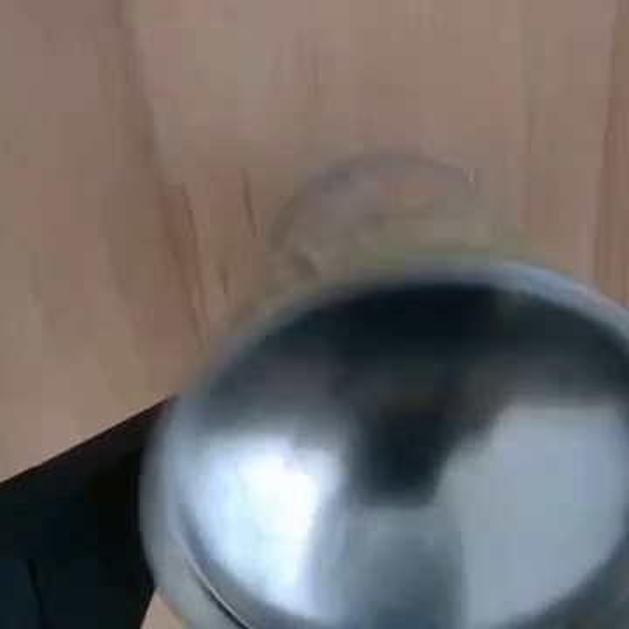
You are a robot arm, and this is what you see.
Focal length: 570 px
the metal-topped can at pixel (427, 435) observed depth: 6.8 centimetres
